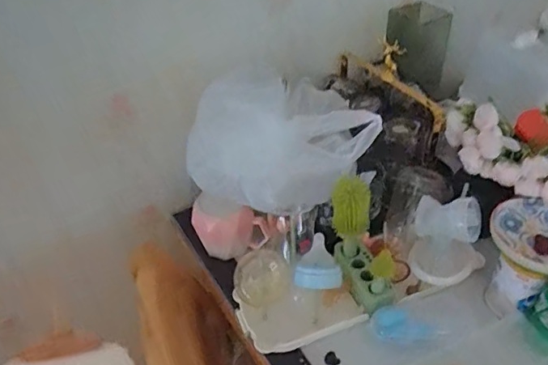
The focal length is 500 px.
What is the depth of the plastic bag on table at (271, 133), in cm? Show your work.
Endpoints: (196, 115), (354, 168)
Actual size ≈ 23.2 cm
Apparent size = √((354 − 196)² + (168 − 115)²) = 167 px
Depth = focal length × actual size / apparent size = 500 × 23.2 / 167 = 69.5 cm
